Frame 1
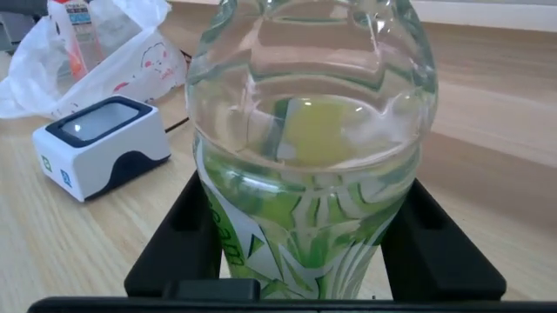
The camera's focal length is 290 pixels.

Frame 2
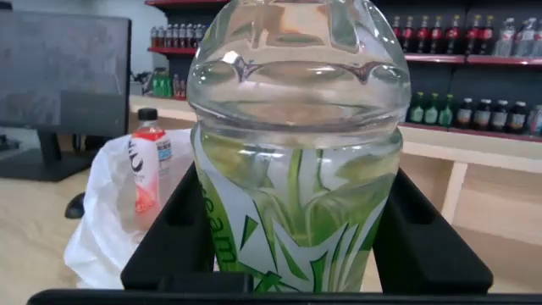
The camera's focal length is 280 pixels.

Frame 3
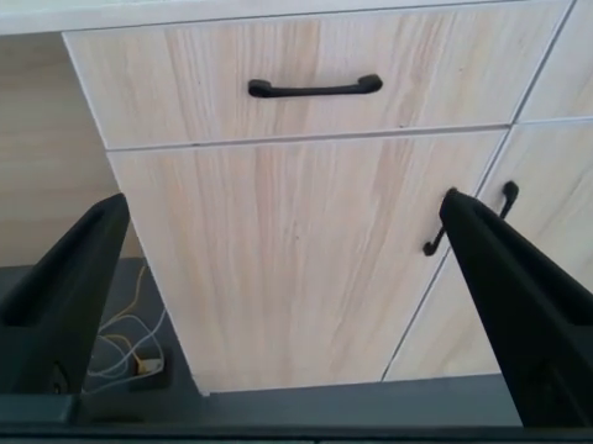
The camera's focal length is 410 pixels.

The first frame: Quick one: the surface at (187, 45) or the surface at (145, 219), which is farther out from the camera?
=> surface at (187, 45)
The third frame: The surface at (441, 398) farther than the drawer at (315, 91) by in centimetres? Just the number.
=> 75.3
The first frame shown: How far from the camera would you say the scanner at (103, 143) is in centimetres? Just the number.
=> 29.4
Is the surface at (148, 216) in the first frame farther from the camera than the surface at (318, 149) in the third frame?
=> no
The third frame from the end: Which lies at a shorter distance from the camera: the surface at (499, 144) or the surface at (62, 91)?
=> surface at (499, 144)
